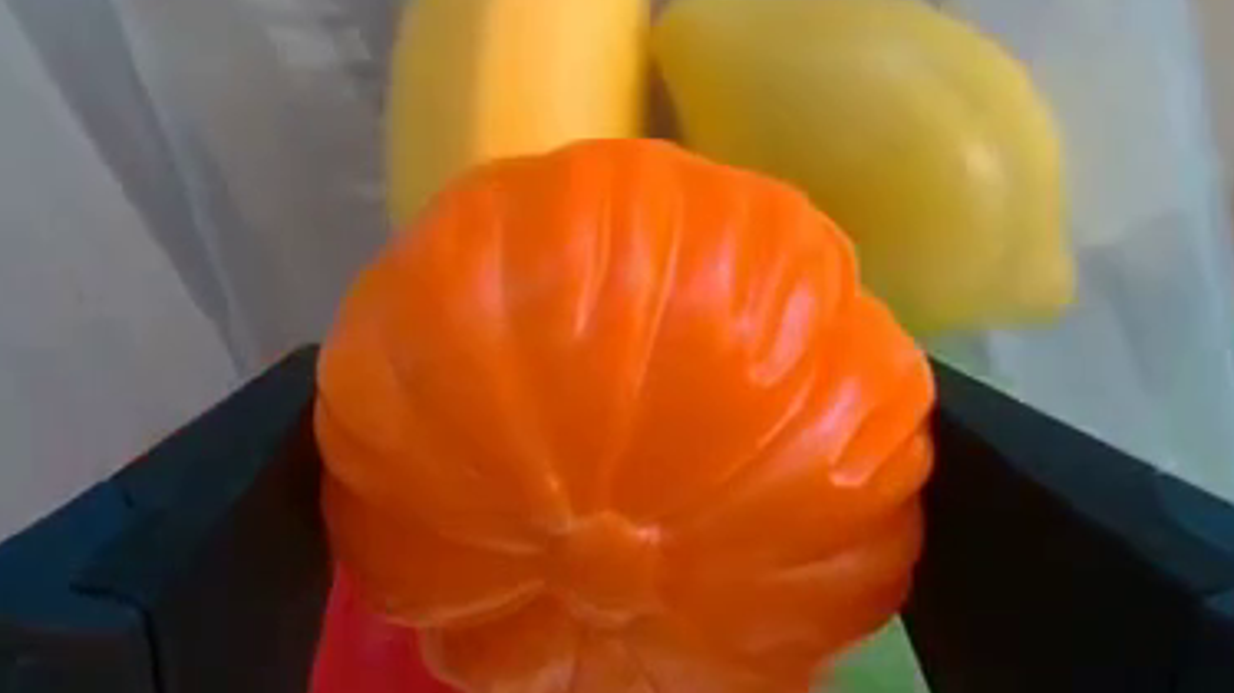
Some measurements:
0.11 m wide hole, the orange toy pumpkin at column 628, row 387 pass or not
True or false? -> true
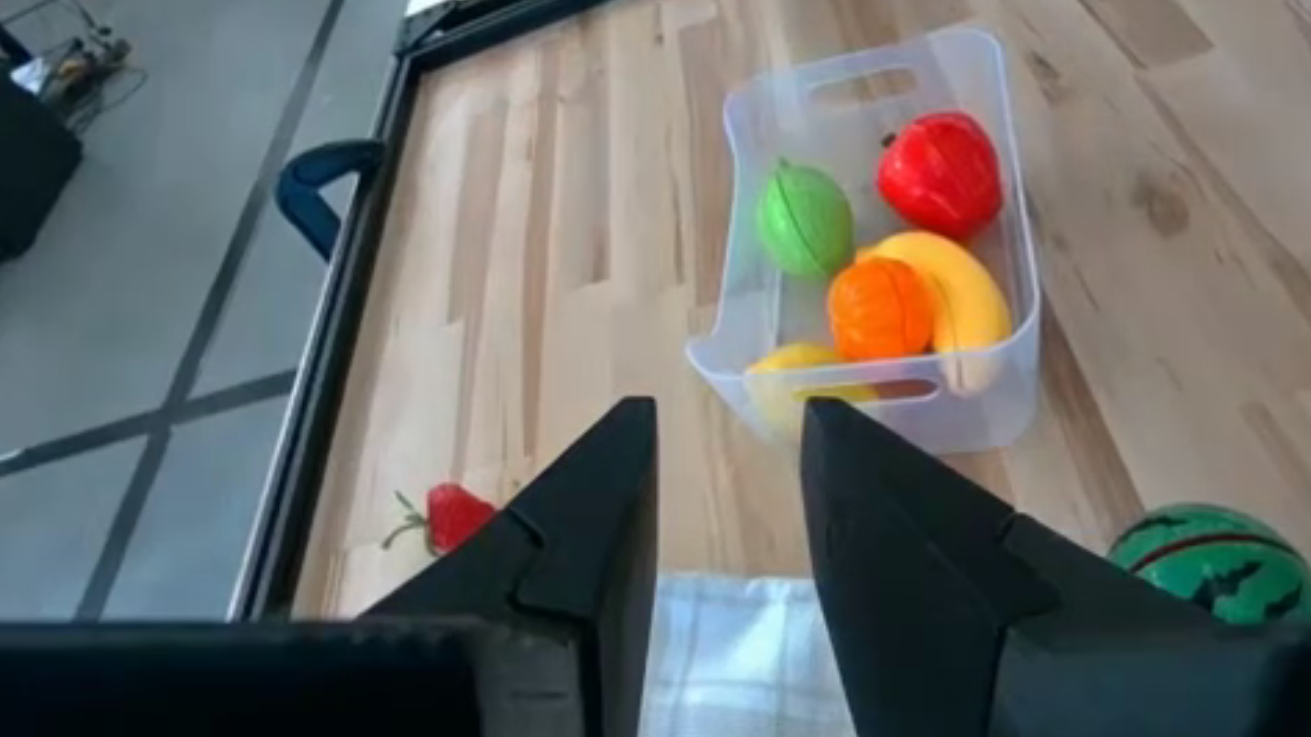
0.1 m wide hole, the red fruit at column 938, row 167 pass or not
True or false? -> true
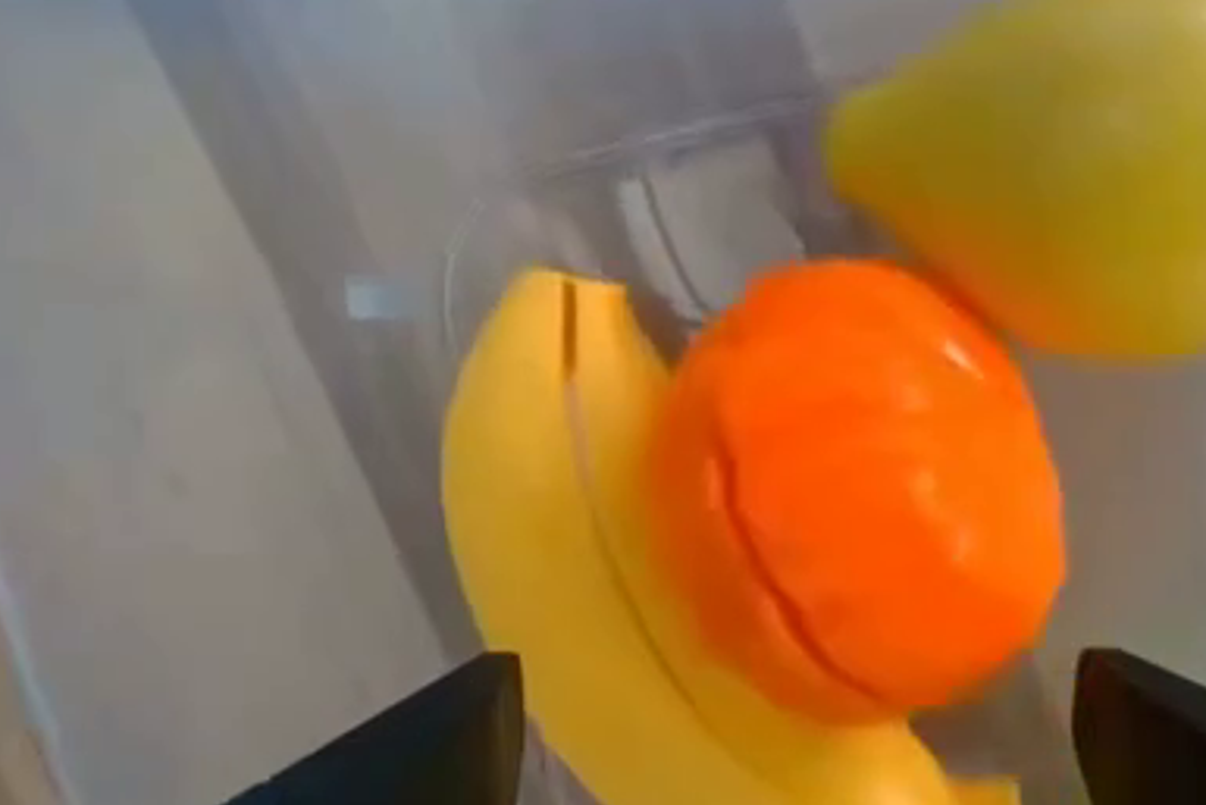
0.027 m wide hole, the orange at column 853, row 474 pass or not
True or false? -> false
